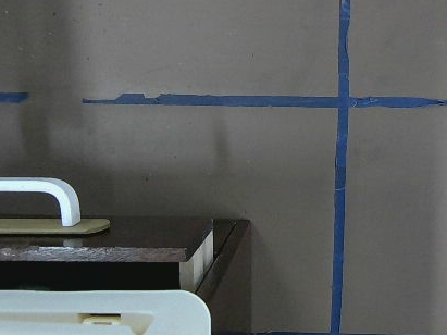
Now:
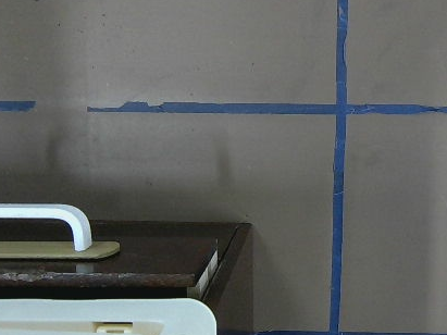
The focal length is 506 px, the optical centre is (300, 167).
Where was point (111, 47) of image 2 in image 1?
[107, 37]
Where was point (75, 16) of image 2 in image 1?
[71, 6]
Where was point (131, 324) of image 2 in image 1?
[119, 316]
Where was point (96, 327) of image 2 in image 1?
[82, 319]
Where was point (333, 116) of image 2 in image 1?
[335, 109]
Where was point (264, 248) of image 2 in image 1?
[263, 246]
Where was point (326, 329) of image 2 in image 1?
[327, 330]
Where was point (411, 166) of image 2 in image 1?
[415, 162]
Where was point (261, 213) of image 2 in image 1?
[260, 210]
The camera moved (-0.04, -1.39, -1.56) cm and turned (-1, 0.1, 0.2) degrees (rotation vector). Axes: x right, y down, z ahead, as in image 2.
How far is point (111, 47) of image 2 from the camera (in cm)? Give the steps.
In image 1: (107, 37)
Lens distortion: small
Without the rotation = (107, 37) rotated by (1, -0.1, -0.2) degrees = (105, 28)
Shift in y = 28 - 47 = -19 px
Pixels from centre = 28 - 167 = -139 px
Depth = (focal length * move down - pixels from centre * move ahead) / shift = (506 * (-1.39) - (-139) * (-1.56)) / (-19) = (-703.34 - 216.84) / (-19) = -920.18 / (-19) = 48.4 cm
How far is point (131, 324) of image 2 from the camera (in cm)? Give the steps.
In image 1: (119, 316)
Lens distortion: small
Without the rotation = (119, 316) rotated by (1, -0.1, -0.2) degrees = (119, 307)
Shift in y = 307 - 324 = -17 px
Pixels from centre = 307 - 167 = 140 px
Depth = (focal length * move down - pixels from centre * move ahead) / shift = (506 * (-1.39) - 140 * (-1.56)) / (-17) = (-703.34 - (-218.4)) / (-17) = -484.94 / (-17) = 28.5 cm
